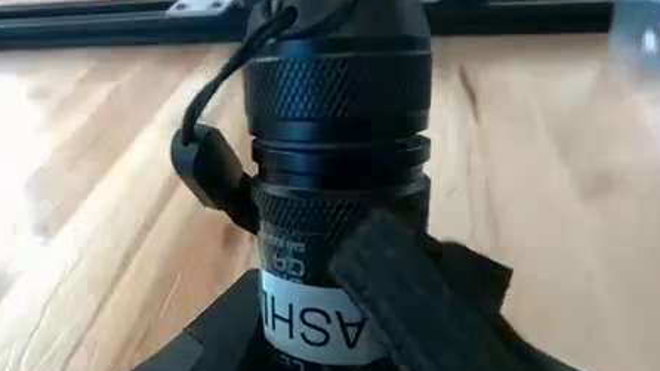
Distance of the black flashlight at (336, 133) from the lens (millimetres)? 68 mm.
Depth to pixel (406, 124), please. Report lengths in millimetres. 71 mm.
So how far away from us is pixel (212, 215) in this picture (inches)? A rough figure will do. 8 in.
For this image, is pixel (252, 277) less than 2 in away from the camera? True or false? False.
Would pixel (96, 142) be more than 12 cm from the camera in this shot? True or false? True.
